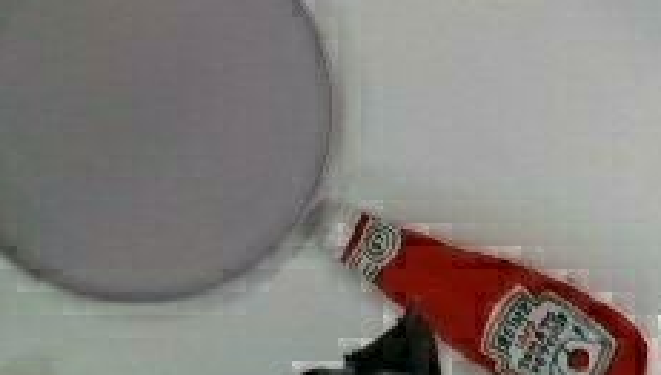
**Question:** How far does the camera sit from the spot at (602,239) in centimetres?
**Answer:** 55.1

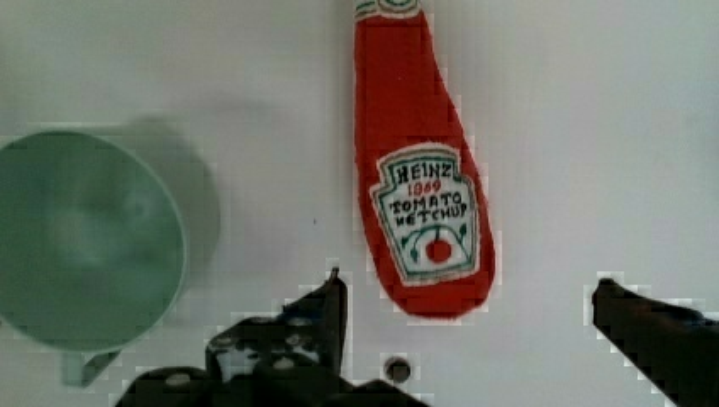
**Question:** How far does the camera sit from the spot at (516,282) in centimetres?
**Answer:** 31.2

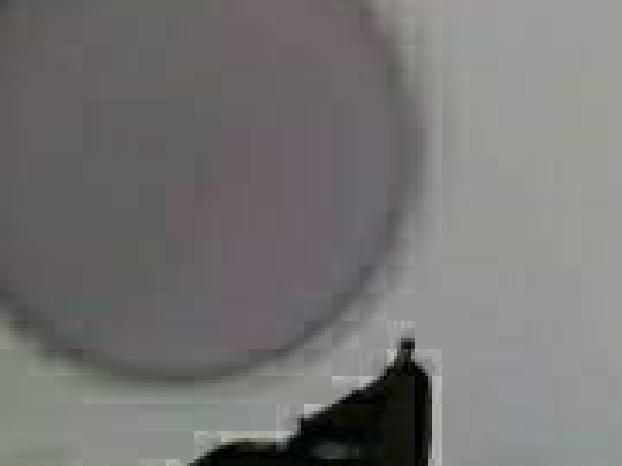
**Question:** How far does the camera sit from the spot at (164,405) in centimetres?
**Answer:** 58.8

